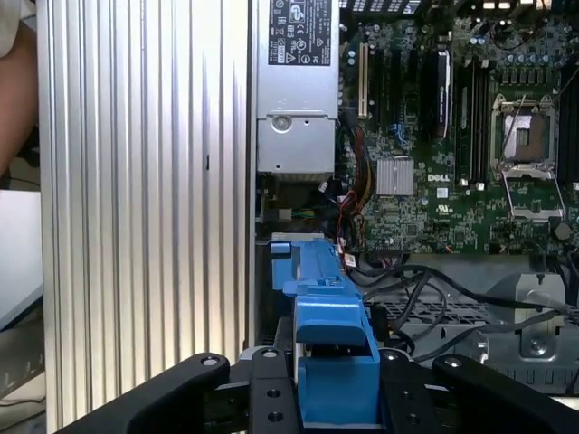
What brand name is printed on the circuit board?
The circuit board has the name Dell printed on it.
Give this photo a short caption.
Open desktop computer beside ridged metal
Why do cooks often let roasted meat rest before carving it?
Resting helps the meat hold on to its juices when it is cut.
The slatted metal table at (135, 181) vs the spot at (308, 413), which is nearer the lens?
The spot at (308, 413)
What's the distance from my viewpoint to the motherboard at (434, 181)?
0.432 metres
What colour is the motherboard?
The motherboard is green.
